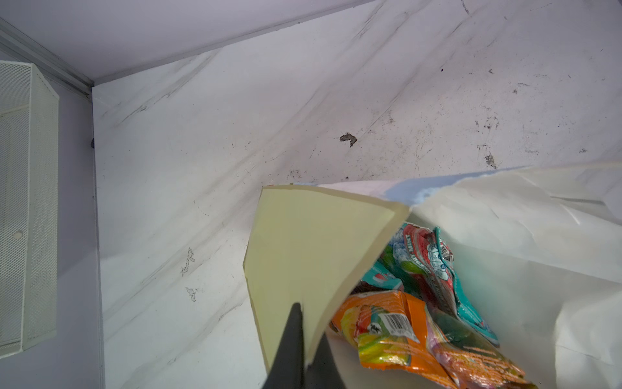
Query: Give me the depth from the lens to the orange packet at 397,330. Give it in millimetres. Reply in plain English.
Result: That's 141 mm.
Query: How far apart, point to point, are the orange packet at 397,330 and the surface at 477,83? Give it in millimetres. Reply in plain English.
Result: Just about 483 mm.
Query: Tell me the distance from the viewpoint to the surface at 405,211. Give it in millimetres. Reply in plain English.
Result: Depth: 73 mm.
